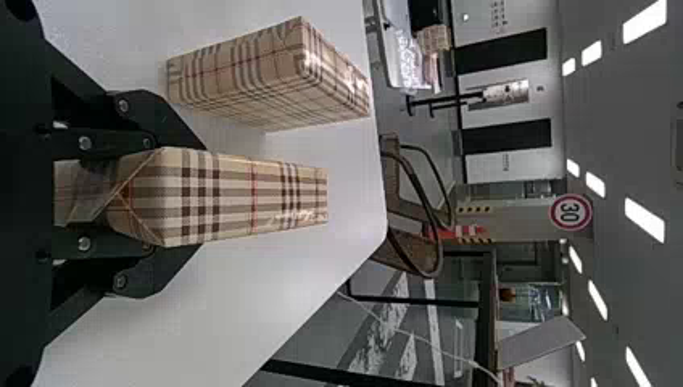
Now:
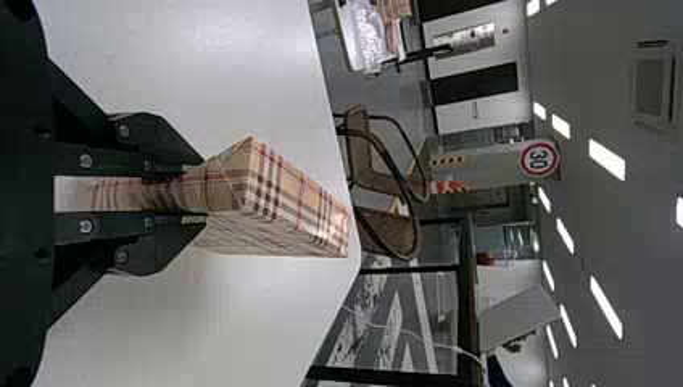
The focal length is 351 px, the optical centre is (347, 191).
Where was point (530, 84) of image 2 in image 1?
[564, 142]
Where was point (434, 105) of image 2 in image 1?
[464, 154]
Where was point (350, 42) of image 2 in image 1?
[391, 62]
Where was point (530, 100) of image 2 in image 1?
[564, 157]
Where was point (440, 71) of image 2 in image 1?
[472, 122]
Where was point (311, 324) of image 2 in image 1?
[341, 257]
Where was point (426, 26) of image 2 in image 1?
[461, 78]
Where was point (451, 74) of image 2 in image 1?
[483, 126]
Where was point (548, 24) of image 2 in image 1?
[584, 84]
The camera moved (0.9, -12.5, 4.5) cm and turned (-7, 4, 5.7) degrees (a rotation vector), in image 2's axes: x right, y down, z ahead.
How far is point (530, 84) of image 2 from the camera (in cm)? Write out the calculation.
Match in image 1: (564, 142)
Lens distortion: small
Corrected for the turn = (564, 142) rotated by (7, -4, -5.7) degrees = (529, 80)
Shift in y = 80 - 84 = -4 px, too small to triangulate
Depth by eye ≈ 886.0 cm
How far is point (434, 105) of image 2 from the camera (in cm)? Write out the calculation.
Match in image 1: (464, 154)
Lens distortion: small
Corrected for the turn = (464, 154) rotated by (7, -4, -5.7) degrees = (433, 101)
Shift in y = 101 - 105 = -4 px, too small to triangulate
Depth by eye ≈ 959.4 cm
